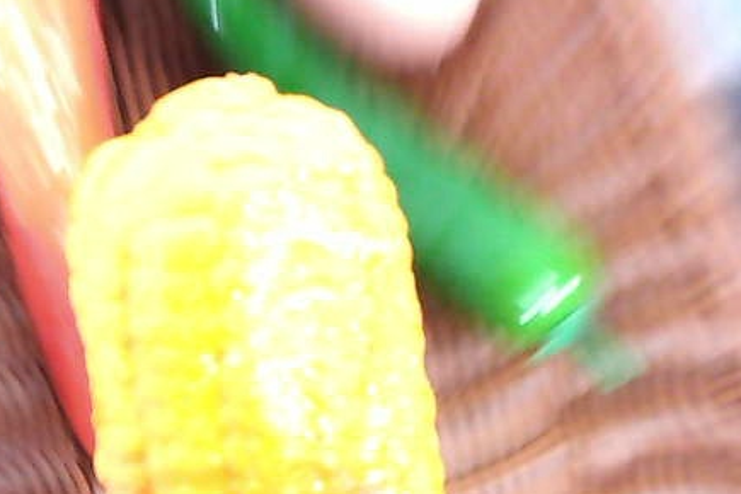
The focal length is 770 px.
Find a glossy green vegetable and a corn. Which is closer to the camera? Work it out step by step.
Glossy green vegetable: at (491, 254), depth ≈ 19.0 cm
Corn: at (241, 280), depth ≈ 8.6 cm
Comparison: 8.6 < 19.0
Closer: corn
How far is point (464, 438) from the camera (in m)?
0.217
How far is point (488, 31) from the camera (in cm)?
21.6
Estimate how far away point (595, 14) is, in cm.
19.3
